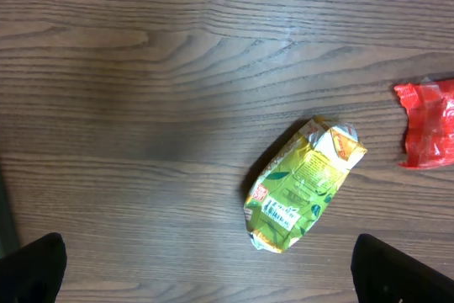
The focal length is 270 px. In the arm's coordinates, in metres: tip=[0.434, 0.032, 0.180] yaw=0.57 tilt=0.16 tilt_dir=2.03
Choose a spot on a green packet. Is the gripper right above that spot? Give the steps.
Green packet: pixel (299, 181)
Where the gripper would land: (200, 130)
Gap right in the image ≈ 0.089 m
Gap up in the image ≈ -0.036 m
Image right, in the arm's axes = (cos(yaw), sin(yaw)) = (cos(0.57), sin(0.57)) = (0.842, 0.540)
Image up, in the arm's axes = (-sin(yaw), cos(yaw)) = (-0.540, 0.842)
Move = gap right × image right + gap up × image up = 0.089 × (0.842, 0.540) + (-0.036) × (-0.540, 0.842) = (0.094, 0.018) m
Goal = tip + move = (0.434, 0.032) + (0.094, 0.018) = (0.528, 0.050) m
Length of the move = √(0.094² + 0.018²) = 0.096 m
Lined up (within 0.02 m)? 0.096 ≥ 0.02, so no
